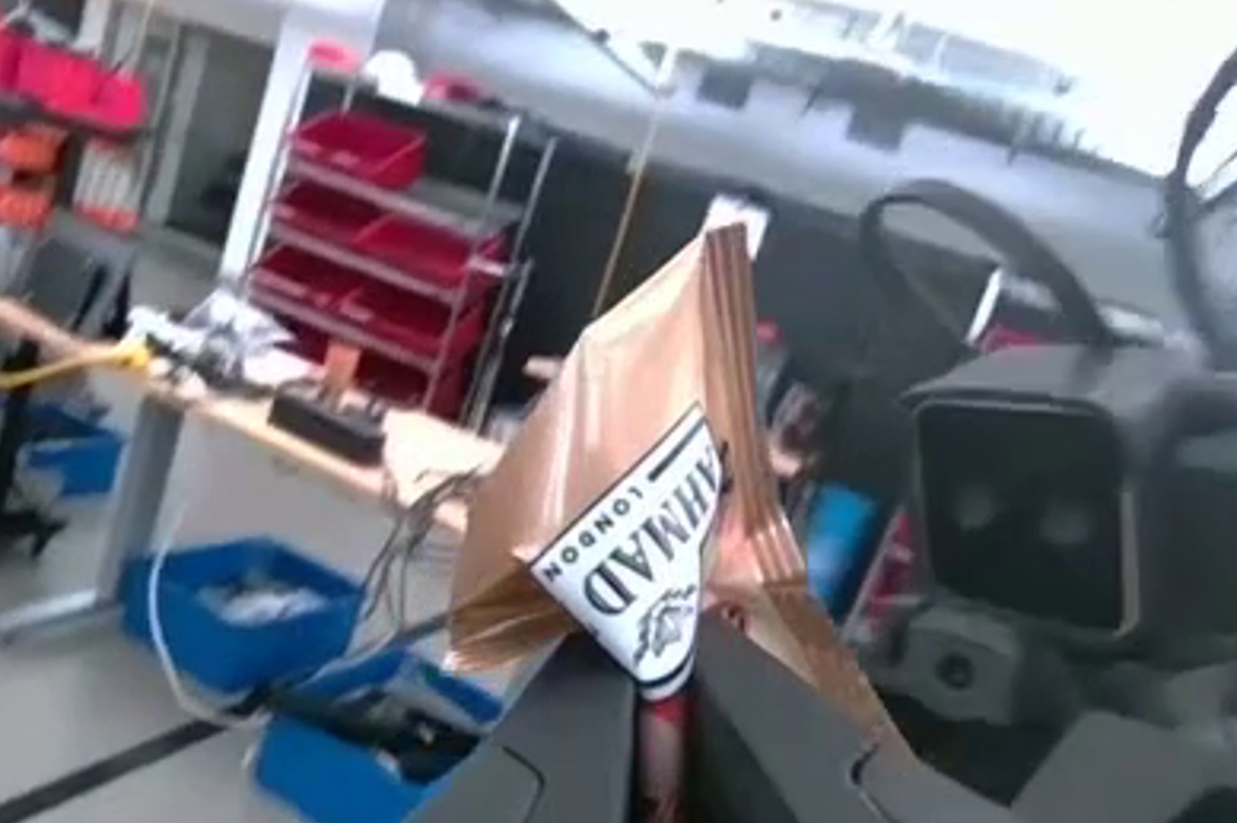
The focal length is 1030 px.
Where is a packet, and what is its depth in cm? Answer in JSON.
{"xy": [628, 538], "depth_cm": 9.3}
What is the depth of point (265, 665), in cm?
264.2
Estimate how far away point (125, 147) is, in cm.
274.0
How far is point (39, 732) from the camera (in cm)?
225.3
